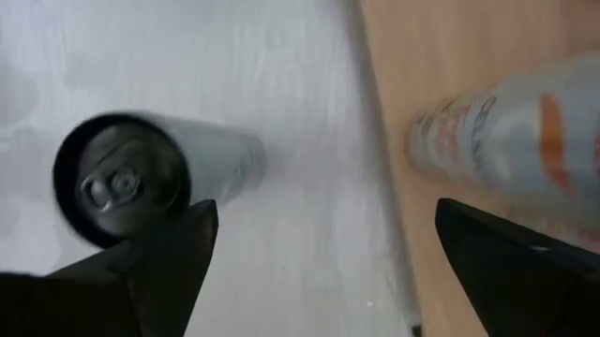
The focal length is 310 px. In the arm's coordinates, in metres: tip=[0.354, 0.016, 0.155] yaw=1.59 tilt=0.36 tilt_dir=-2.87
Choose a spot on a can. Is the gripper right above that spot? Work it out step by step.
Can: at (144, 163)
Going straight down, the gripper lands at: (327, 188)
Offset right in the picture ≈ -0.070 m
Offset up in the picture ≈ 0.020 m
Picture right, in the arm's axes = (cos(yaw), sin(yaw)) = (cos(1.59), sin(1.59)) = (-0.019, 1.000)
Picture up, in the arm's axes = (-sin(yaw), cos(yaw)) = (-1.000, -0.019)
Move = offset right · picture right + offset up · picture up = -0.070 · (-0.019, 1.000) + 0.020 · (-1.000, -0.019) = (-0.019, -0.070) m
Goal = tip + move = (0.354, 0.016) + (-0.019, -0.070) = (0.335, -0.054) m
Length of the move = √((-0.019)² + (-0.070)²) = 0.073 m
Lined up (within 0.02 m)? 0.073 ≥ 0.02, so no
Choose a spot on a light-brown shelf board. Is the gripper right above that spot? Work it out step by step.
Light-brown shelf board: at (448, 45)
Going straight down, the gripper lands at: (327, 188)
Offset right in the picture ≈ 0.083 m
Offset up in the picture ≈ 0.102 m
Picture right, in the arm's axes = (cos(yaw), sin(yaw)) = (cos(1.59), sin(1.59)) = (-0.019, 1.000)
Picture up, in the arm's axes = (-sin(yaw), cos(yaw)) = (-1.000, -0.019)
Move = offset right · picture right + offset up · picture up = 0.083 · (-0.019, 1.000) + 0.102 · (-1.000, -0.019) = (-0.104, 0.081) m
Goal = tip + move = (0.354, 0.016) + (-0.104, 0.081) = (0.250, 0.097) m
Length of the move = √((-0.104)² + 0.081²) = 0.132 m
Lined up (within 0.02 m)? 0.132 ≥ 0.02, so no
